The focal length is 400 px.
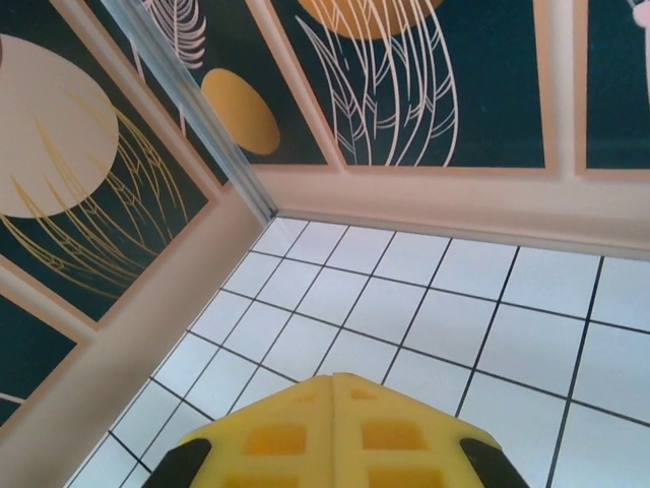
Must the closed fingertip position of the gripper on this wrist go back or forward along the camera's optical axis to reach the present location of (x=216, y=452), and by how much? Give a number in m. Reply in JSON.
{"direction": "back", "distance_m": 0.033}

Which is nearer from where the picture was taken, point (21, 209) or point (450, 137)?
point (450, 137)

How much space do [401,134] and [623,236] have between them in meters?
0.312

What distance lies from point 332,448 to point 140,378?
0.766 metres

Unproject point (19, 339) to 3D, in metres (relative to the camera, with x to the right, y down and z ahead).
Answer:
(-0.466, 0.139, 0.607)

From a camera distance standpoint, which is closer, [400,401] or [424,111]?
[400,401]

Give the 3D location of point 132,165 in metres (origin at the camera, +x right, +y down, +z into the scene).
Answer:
(-0.338, -0.146, 0.702)

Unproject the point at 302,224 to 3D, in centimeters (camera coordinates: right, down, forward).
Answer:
(-4.6, -4.9, 82.4)

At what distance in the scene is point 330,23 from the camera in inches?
19.54

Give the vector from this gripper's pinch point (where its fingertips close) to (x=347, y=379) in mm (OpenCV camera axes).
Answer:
(3, -6, -7)

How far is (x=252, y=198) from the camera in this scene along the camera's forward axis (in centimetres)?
89.5

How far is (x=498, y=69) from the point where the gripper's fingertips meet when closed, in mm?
449

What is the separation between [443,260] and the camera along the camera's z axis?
60.7 cm

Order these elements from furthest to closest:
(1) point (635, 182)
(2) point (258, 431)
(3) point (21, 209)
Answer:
(3) point (21, 209), (1) point (635, 182), (2) point (258, 431)

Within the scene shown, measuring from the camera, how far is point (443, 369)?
49.4 centimetres

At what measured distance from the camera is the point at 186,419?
0.608m

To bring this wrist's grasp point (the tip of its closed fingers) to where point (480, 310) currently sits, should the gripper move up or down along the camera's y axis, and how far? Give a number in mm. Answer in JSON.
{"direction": "down", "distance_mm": 47}

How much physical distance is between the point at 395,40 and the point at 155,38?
438 millimetres

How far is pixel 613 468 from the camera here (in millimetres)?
365

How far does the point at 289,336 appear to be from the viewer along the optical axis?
63.5 centimetres

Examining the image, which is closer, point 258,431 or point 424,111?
point 258,431

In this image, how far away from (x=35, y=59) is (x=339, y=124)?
1.486 feet

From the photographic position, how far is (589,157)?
45.2 cm

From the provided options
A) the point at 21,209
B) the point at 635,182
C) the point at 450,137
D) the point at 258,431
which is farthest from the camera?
the point at 21,209

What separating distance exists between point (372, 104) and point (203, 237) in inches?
17.78

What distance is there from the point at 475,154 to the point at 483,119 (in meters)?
0.055

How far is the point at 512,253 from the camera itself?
1.850ft
